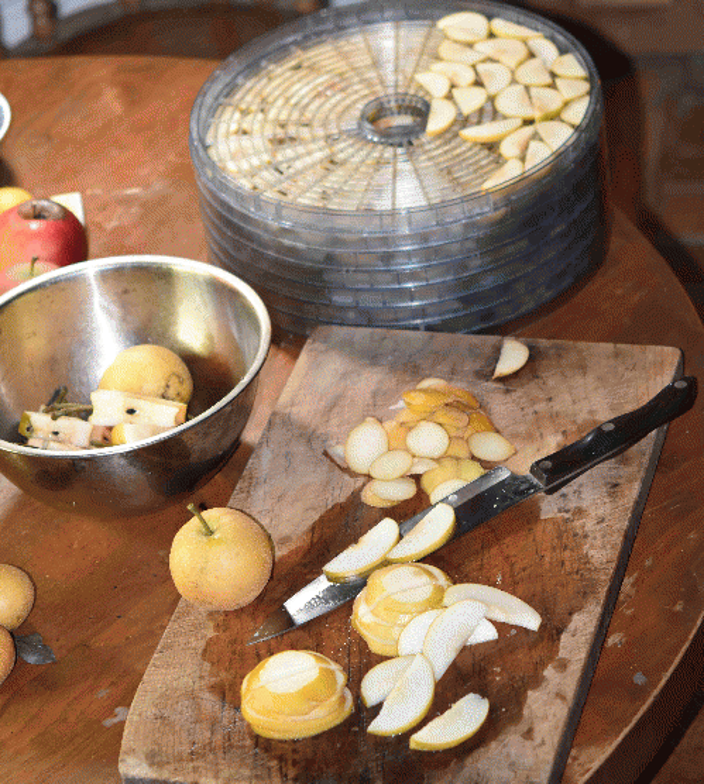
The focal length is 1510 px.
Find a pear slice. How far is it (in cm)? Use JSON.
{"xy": [495, 604], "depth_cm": 97.6}
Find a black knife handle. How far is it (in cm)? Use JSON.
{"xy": [614, 436], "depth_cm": 104.1}
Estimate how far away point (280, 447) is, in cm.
111.4
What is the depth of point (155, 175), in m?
1.458
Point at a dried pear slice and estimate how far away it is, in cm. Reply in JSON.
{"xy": [491, 130], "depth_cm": 120.3}
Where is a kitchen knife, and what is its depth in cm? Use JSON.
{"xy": [501, 495], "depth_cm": 103.4}
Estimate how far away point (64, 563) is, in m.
1.079
